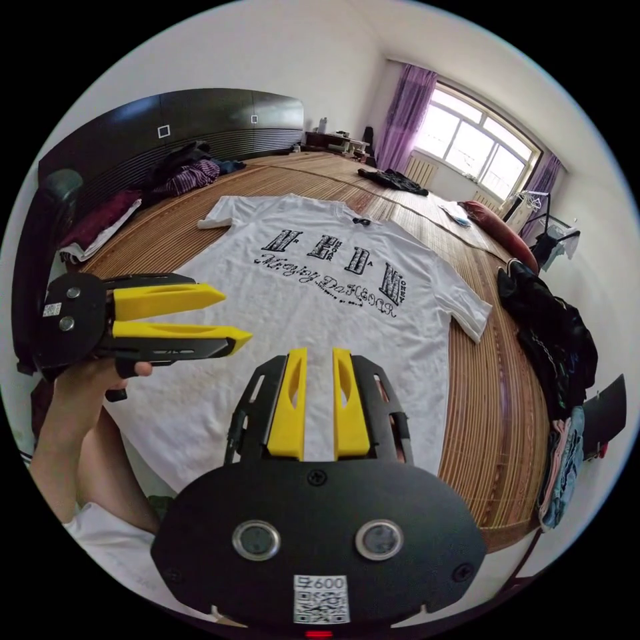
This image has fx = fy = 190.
<question>I'd like the distance from the camera to the surface at (220, 213).
A: 61.8 cm
B: 43.3 cm</question>
<answer>A</answer>
<question>I'd like the distance from the camera to the surface at (475, 340).
A: 48.0 cm
B: 210.4 cm
C: 100.5 cm</question>
<answer>A</answer>
<question>I'd like the distance from the camera to the surface at (356, 331).
A: 75.4 cm
B: 42.4 cm
C: 238.0 cm
D: 133.9 cm</question>
<answer>B</answer>
<question>I'd like the distance from the camera to the surface at (259, 280).
A: 45.6 cm
B: 97.1 cm</question>
<answer>A</answer>
<question>I'd like the distance from the camera to the surface at (325, 410).
A: 87.7 cm
B: 52.9 cm
C: 31.9 cm
D: 145.3 cm</question>
<answer>C</answer>
<question>I'd like the distance from the camera to the surface at (226, 206).
A: 197.0 cm
B: 113.7 cm
C: 65.6 cm
D: 341.4 cm</question>
<answer>C</answer>
<question>How far from the camera would you say the surface at (293, 290) is?
A: 45.4 cm
B: 93.9 cm
C: 402.9 cm
D: 194.5 cm</question>
<answer>A</answer>
<question>In three-dimensional space, how far apart are the surface at (325, 410) and the surface at (259, 280)?
A: 18.1 cm
B: 34.5 cm</question>
<answer>B</answer>
